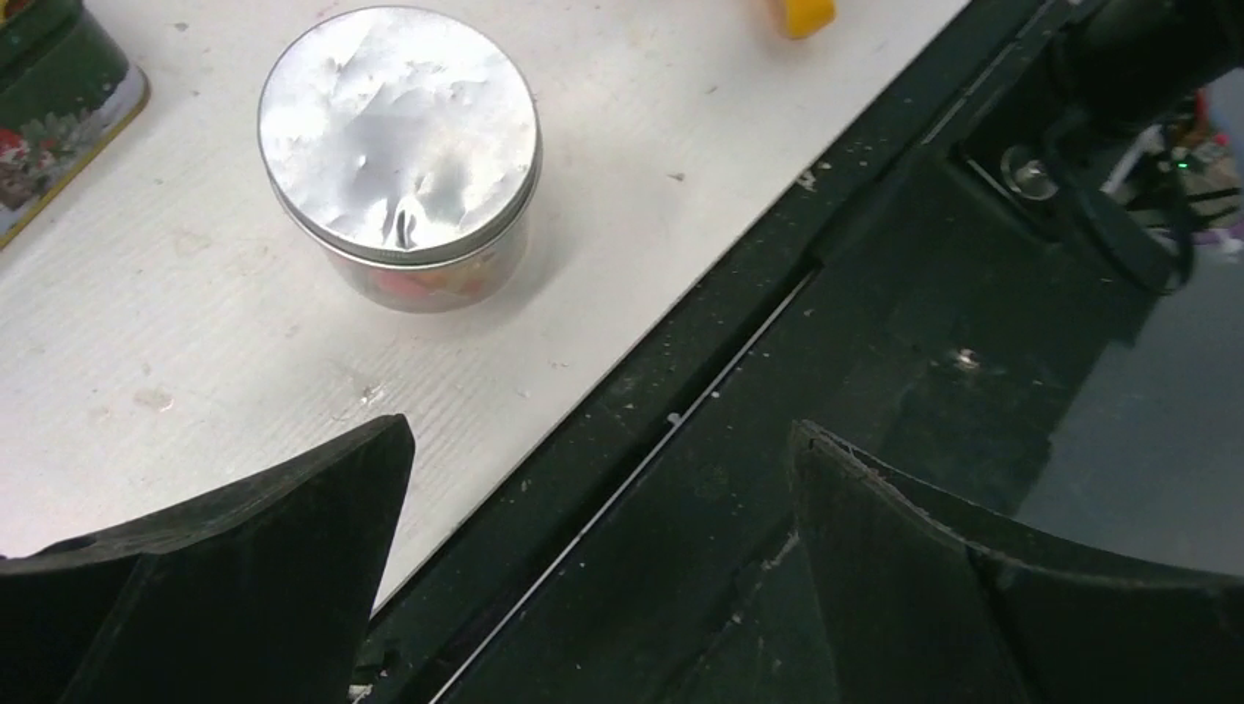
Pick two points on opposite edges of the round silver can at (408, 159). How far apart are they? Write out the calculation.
Physical size: about 8.0 cm
Edge pixels: (263, 159), (540, 159)
Size in pixels = 540 - 263 = 277 px
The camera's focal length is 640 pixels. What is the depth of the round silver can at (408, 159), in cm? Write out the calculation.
Distance = focal length * physical size / size in pixels = 640 * 8.0 / 277 = 18.5 cm
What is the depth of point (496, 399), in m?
0.244
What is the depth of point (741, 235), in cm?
28.3
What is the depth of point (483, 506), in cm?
23.5
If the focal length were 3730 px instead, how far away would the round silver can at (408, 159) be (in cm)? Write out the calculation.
Distance = focal length * physical size / size in pixels = 3730 * 8.0 / 277 = 107.7 cm
